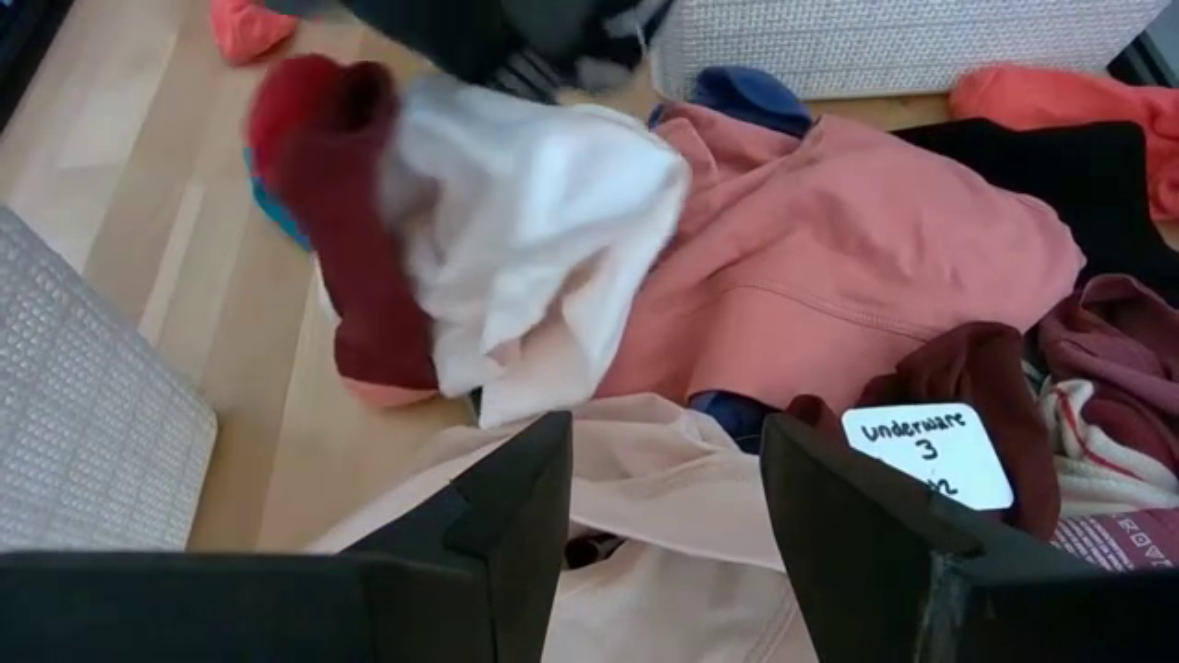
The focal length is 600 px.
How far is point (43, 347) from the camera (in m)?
0.184
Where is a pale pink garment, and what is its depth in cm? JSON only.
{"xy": [850, 247], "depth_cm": 23.2}
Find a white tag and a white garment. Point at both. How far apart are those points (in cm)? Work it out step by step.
White tag: pixel (923, 439), depth: about 19.0 cm
White garment: pixel (535, 247), depth: about 20.6 cm
Gap across the image: about 14.1 cm
Depth gap = 20.6 - 19.0 = 1.6 cm
Straight-line distance = sqrt(gap across the image^2 + depth gap^2) = sqrt(14.1^2 + 1.6^2) = 14.2 cm
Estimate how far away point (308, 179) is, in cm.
19.7
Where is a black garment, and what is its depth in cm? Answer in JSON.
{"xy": [1074, 166], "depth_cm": 29.5}
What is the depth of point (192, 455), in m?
0.267
